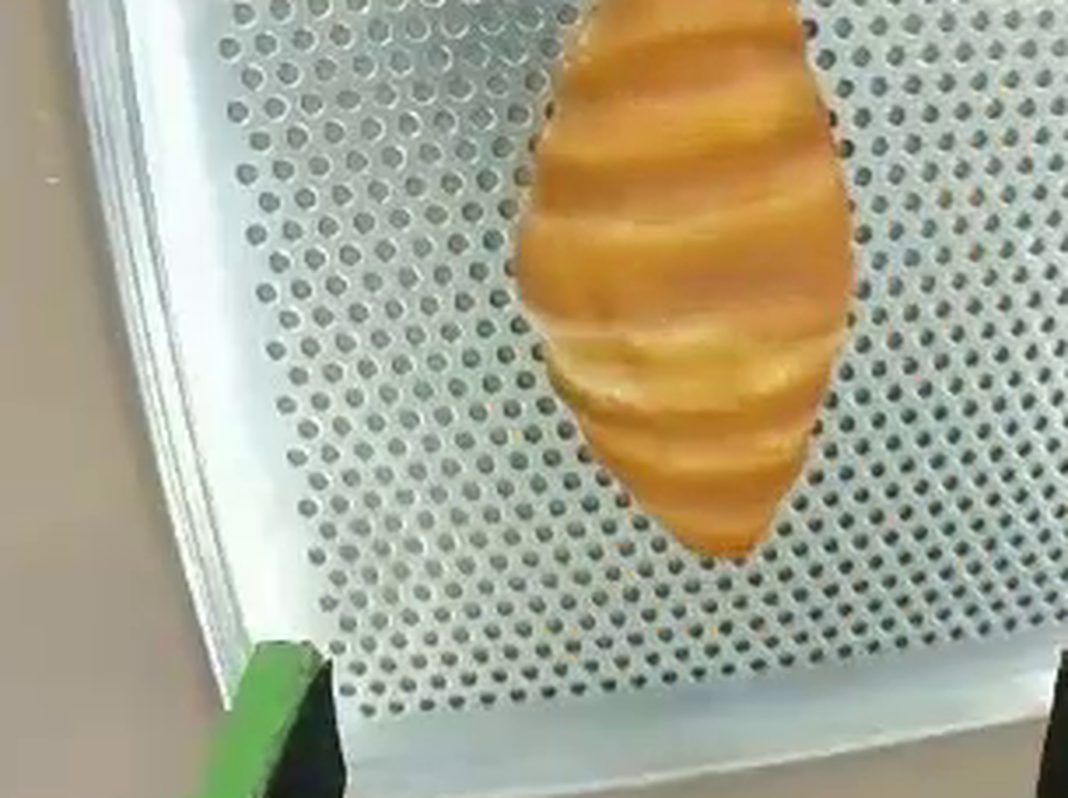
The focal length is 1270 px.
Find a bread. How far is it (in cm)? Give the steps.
Position in the image: (684, 229)
Edge pixels: (534, 191), (850, 251)
Size in the image = √((850 - 534)² + (251 - 191)²) = 322 px
Physical size ≈ 6.4 cm
Distance = focal length · physical size / size in the image = 1270 · 6.4 / 322 = 25.2 cm
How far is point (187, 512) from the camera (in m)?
0.284
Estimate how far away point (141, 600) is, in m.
0.301
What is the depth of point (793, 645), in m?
0.333
